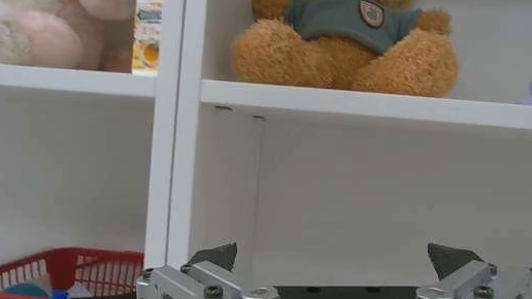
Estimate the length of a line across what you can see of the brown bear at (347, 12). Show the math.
Actual size ≈ 22.3 cm
Edge pixels: (253, 5), (449, 20)
Size in pixels = √((449 - 253)² + (20 - 5)²) = 197 px
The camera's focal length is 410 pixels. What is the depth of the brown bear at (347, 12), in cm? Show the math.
Distance = focal length · actual size / size in pixels = 410 · 22.3 / 197 = 46.4 cm
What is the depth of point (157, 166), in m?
0.336
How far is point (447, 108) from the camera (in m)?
0.314
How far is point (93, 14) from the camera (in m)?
0.464
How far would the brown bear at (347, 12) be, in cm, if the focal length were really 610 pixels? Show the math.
Distance = focal length · actual size / size in pixels = 610 · 22.3 / 197 = 69.1 cm
